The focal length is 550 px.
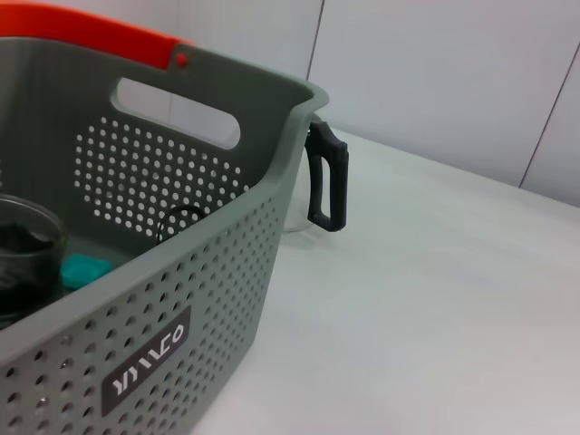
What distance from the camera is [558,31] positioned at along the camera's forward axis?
31.68 inches

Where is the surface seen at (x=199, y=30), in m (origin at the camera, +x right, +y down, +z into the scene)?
(-0.148, -0.336, 0.976)

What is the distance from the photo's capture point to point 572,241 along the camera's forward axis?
73.0cm

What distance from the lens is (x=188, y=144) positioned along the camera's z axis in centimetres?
41.8

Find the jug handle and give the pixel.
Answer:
(326,176)

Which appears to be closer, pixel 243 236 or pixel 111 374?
pixel 111 374

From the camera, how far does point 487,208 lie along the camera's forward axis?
2.533 ft

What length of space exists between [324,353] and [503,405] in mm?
138

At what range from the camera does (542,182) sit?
895 millimetres

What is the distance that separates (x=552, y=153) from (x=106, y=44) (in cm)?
71.7

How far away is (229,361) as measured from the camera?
13.64 inches

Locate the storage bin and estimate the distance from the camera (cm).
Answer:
(181, 273), 23.6 cm

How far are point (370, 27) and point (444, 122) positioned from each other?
19.7cm

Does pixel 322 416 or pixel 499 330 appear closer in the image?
pixel 322 416

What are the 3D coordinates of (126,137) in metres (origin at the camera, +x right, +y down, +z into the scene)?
(-0.124, -0.066, 0.435)

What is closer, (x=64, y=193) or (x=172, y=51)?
(x=172, y=51)

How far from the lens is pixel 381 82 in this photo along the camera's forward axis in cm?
92.7

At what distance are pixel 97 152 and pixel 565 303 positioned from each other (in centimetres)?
48.4

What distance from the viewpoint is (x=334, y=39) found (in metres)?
0.928
